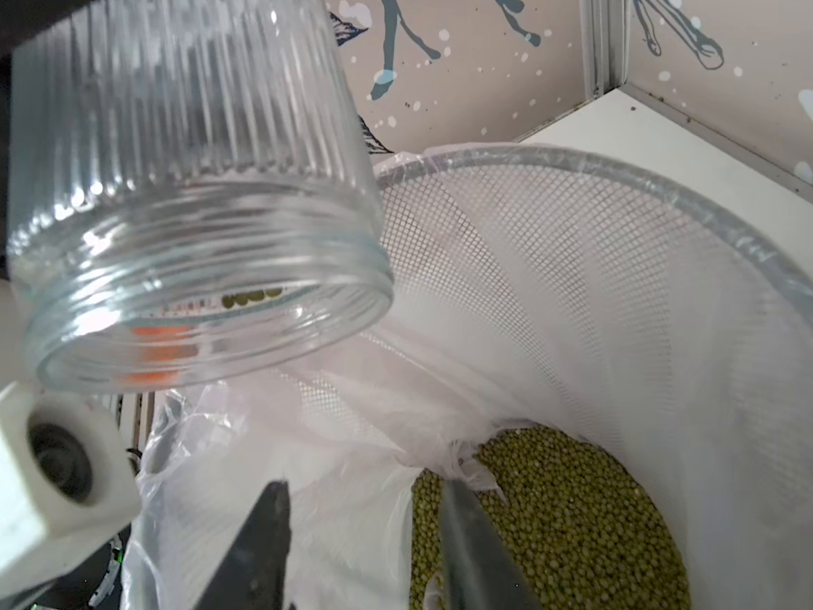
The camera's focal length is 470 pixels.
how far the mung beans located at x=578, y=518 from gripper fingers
30.1 centimeters
